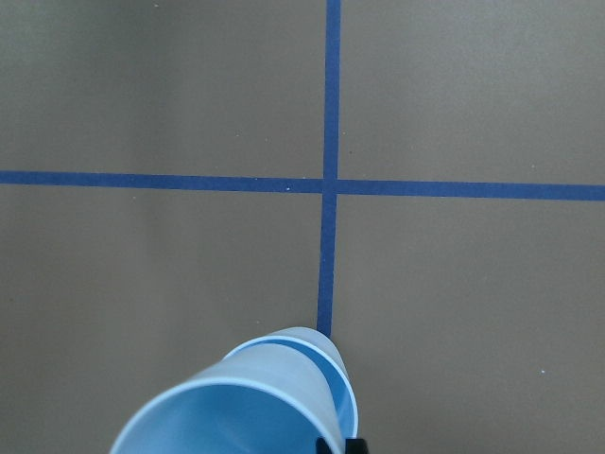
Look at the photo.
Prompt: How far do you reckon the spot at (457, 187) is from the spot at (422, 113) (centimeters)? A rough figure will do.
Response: ~6 centimeters

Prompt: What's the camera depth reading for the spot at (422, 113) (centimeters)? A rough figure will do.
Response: ~29 centimeters

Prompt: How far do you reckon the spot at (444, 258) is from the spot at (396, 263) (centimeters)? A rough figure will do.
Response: ~3 centimeters

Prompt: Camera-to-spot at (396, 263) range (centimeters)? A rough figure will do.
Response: ~29 centimeters

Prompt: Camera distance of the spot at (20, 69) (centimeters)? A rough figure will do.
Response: ~33 centimeters

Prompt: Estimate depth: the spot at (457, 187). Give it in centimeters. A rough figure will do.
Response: ~29 centimeters

